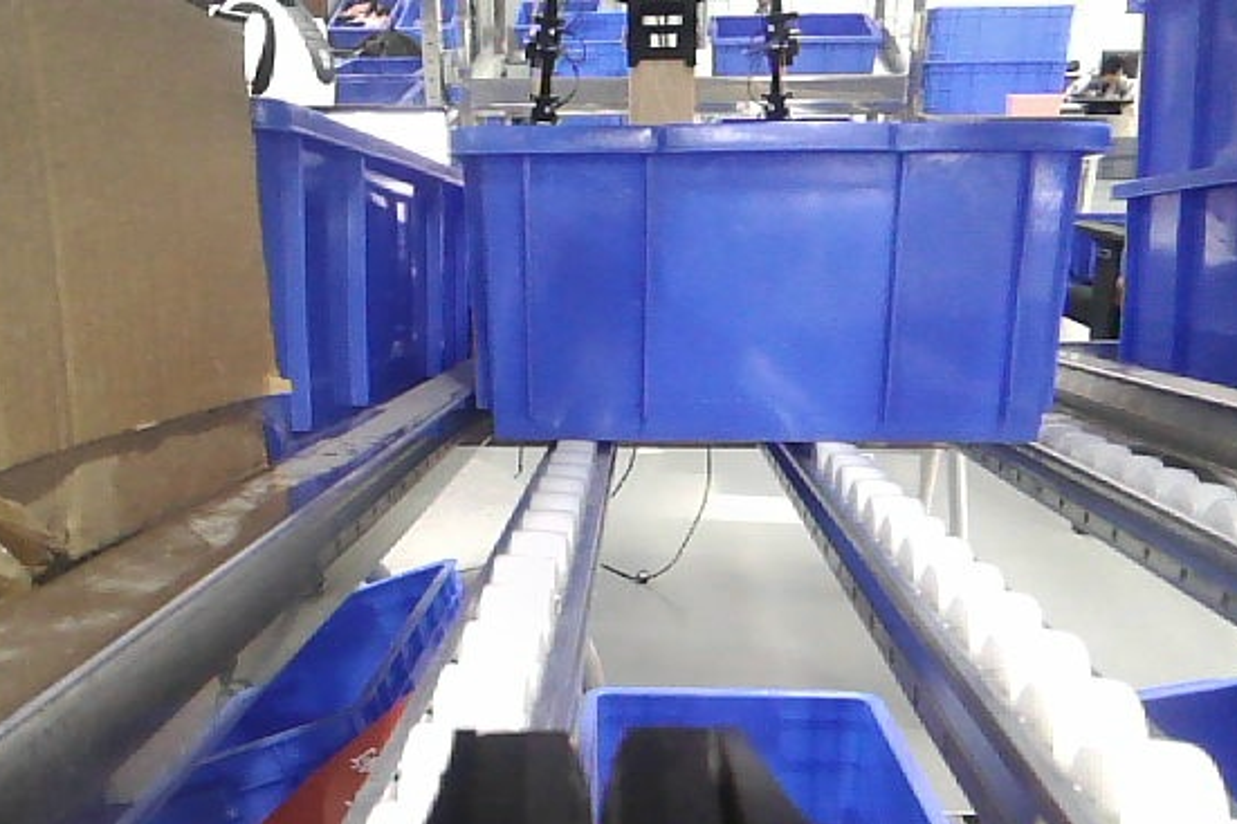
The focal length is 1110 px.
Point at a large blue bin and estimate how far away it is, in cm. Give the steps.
Location: (775, 270)
Edges: (781, 125), (782, 442)
Size in the image = √((782 − 781)² + (442 − 125)²) = 317 px
True size ≈ 17.3 cm
Depth = focal length × true size / size in the image = 1110 × 17.3 / 317 = 60.6 cm
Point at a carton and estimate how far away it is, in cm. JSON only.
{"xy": [37, 293], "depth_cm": 34.4}
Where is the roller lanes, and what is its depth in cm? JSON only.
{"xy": [991, 629], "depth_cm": 35.0}
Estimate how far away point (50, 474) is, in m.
0.358
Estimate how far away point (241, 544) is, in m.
0.379
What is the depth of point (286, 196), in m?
0.593
